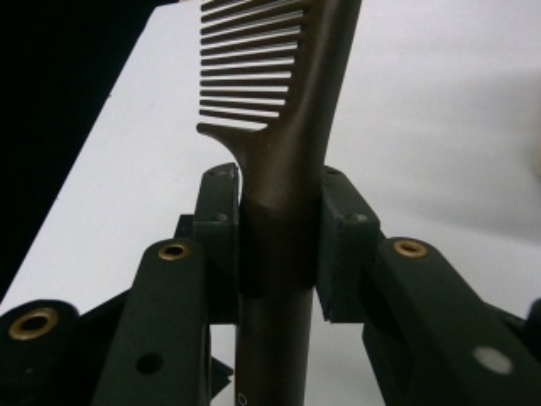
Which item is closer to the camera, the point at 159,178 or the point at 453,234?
the point at 453,234

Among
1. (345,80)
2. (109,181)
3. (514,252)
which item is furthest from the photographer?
(109,181)

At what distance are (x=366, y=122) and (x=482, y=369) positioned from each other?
8.30 inches

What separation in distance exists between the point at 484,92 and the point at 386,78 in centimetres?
5.8

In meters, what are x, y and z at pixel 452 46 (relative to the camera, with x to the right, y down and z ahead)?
(0.113, -0.097, 0.236)

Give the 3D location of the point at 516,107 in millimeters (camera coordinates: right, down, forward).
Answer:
(131, -51, 205)

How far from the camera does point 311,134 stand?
87 millimetres

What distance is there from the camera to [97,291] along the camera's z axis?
0.960 feet

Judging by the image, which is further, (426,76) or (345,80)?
(345,80)

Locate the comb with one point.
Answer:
[284,102]

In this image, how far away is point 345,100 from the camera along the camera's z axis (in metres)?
0.256

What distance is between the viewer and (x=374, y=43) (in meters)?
0.263

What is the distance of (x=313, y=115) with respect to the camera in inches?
3.39

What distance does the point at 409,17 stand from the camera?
25.8 cm

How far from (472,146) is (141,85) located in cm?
30.9

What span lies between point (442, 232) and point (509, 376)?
0.534 feet

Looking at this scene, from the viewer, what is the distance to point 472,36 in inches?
9.14

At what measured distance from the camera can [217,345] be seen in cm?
22.7
